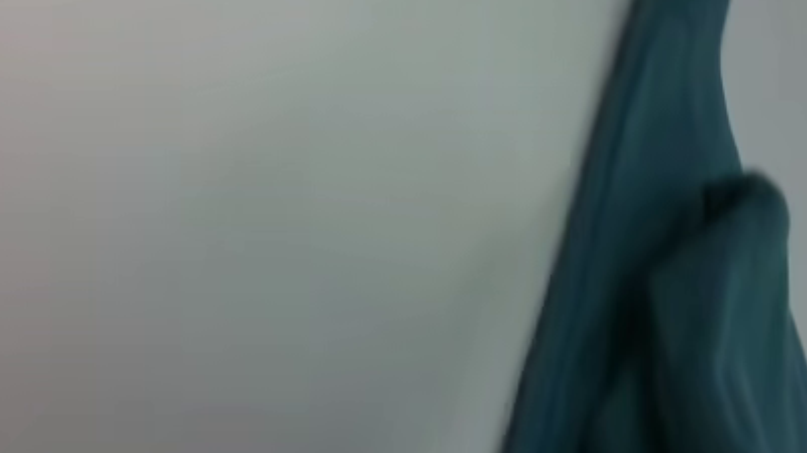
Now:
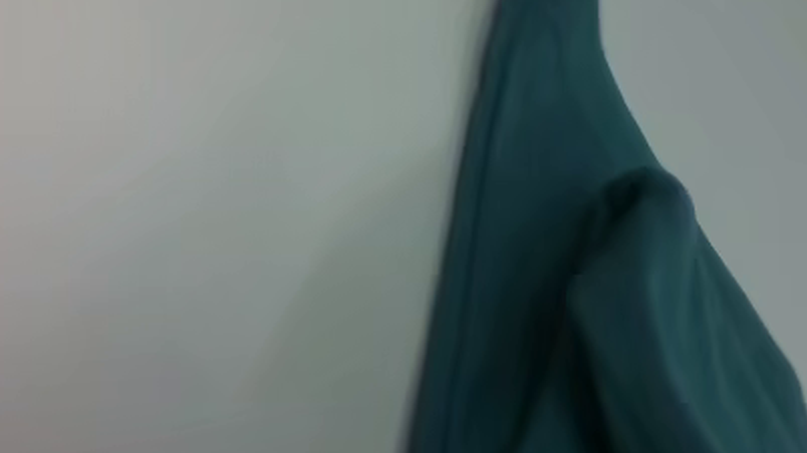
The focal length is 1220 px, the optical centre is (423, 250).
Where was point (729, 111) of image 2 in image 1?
[797, 149]
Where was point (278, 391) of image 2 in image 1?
[430, 307]
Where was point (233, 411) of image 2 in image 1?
[396, 315]
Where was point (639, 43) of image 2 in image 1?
[738, 63]
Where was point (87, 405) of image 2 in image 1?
[292, 274]
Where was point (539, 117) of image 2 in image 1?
[661, 108]
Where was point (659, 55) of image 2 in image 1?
[751, 79]
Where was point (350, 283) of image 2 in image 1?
[495, 223]
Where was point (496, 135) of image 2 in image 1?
[628, 115]
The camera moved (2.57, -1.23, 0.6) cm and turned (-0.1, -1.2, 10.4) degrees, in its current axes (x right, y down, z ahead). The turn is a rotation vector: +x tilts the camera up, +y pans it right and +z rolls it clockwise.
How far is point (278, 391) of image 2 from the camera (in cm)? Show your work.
In image 1: (430, 307)
Lens distortion: small
Without the rotation = (430, 307) rotated by (0.1, 1.2, -10.4) degrees = (465, 300)
Disparity in x = 465 - 278 = 187 px
Pixels from centre = 465 - 423 = 42 px
Depth = (focal length * move right - pixels from centre * move ahead) / disparity = (1220 * 2.57 - 42 * 0.6) / 187 = (3135.4 - 25.2) / 187 = 3110.2 / 187 = 16.6 cm
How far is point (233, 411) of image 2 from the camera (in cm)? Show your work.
In image 1: (396, 315)
Lens distortion: small
Without the rotation = (396, 315) rotated by (0.1, 1.2, -10.4) degrees = (433, 314)
Disparity in x = 433 - 233 = 200 px
Pixels from centre = 433 - 423 = 10 px
Depth = (focal length * move right - pixels from centre * move ahead) / disparity = (1220 * 2.57 - 10 * 0.6) / 200 = (3135.4 - 6) / 200 = 3129.4 / 200 = 15.6 cm
